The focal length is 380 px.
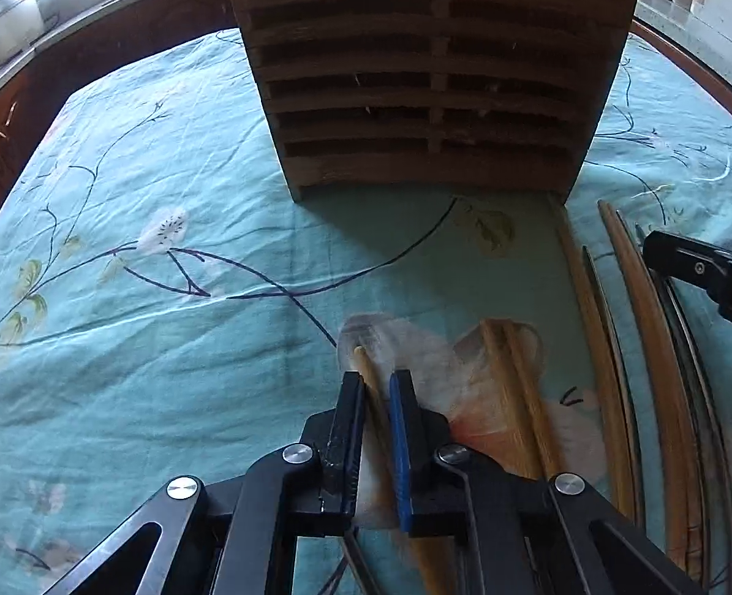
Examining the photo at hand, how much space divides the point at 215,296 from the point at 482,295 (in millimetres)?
109

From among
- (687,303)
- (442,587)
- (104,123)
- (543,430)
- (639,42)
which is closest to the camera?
(442,587)

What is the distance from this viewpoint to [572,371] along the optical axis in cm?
12.4

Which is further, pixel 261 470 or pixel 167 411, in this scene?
pixel 167 411

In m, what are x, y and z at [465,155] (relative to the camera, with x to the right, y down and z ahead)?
(0.043, -0.061, 0.153)

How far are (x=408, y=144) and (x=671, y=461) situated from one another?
0.169 metres

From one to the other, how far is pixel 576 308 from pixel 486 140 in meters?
0.079

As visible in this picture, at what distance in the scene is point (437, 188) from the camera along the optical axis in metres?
0.175

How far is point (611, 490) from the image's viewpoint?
0.098 metres

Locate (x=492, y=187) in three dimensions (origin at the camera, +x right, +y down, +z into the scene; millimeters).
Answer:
(62, -54, 173)

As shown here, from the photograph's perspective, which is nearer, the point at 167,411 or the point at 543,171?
the point at 167,411

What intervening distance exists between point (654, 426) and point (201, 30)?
4.079 ft

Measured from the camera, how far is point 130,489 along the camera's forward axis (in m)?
0.108

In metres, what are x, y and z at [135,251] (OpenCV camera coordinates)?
(-0.119, -0.023, 0.168)

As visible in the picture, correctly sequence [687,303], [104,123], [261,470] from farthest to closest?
1. [104,123]
2. [687,303]
3. [261,470]

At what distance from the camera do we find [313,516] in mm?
63

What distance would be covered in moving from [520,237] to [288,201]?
0.361 feet

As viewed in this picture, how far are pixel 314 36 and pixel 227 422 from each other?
0.139 m

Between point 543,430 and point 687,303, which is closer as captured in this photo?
point 543,430

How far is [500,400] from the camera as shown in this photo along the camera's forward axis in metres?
0.122

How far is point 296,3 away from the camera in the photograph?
0.317 ft

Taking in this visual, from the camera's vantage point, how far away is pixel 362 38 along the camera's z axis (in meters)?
0.109

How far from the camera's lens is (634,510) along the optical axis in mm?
92
